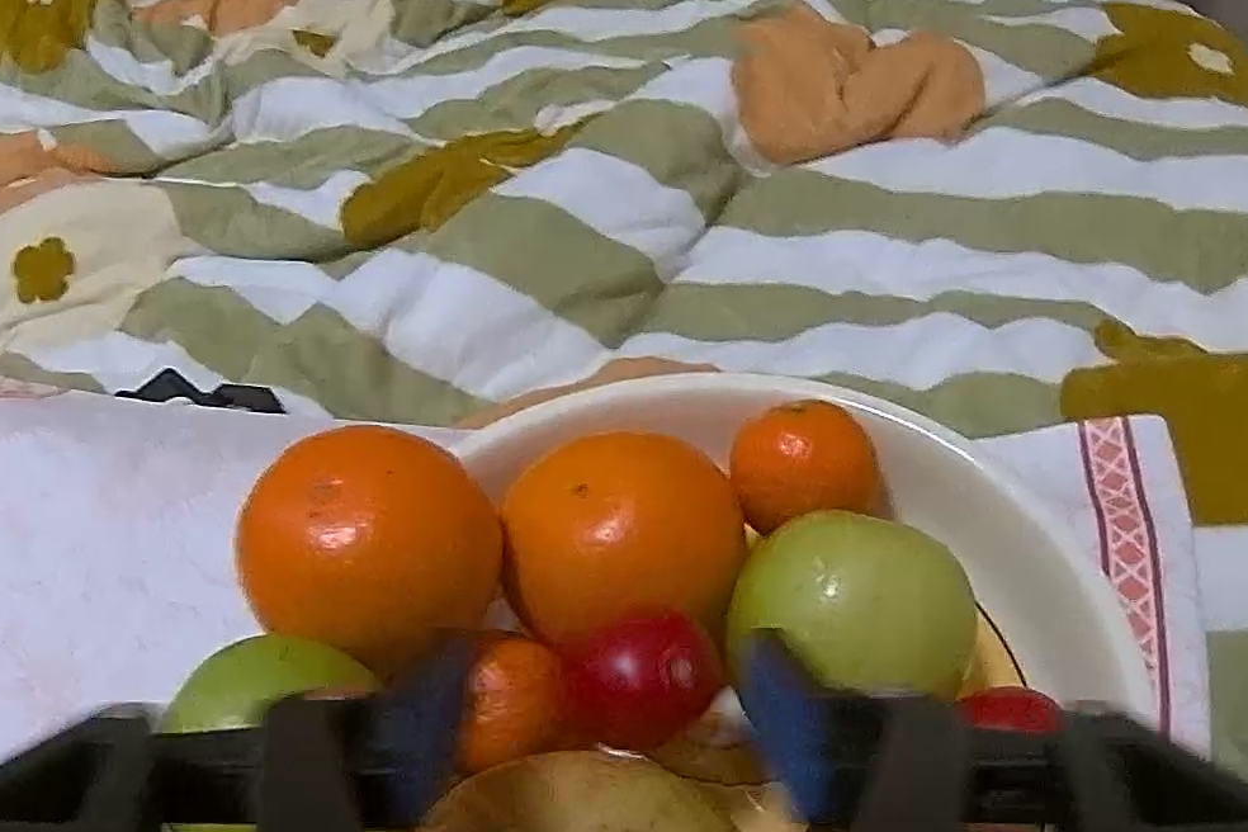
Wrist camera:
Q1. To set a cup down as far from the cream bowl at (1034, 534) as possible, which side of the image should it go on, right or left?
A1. Left

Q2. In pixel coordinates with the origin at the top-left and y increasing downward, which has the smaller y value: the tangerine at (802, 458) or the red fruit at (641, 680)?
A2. The tangerine

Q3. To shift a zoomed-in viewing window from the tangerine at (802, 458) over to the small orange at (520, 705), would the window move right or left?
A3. Left

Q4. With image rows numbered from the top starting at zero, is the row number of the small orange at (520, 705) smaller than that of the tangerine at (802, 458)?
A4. No

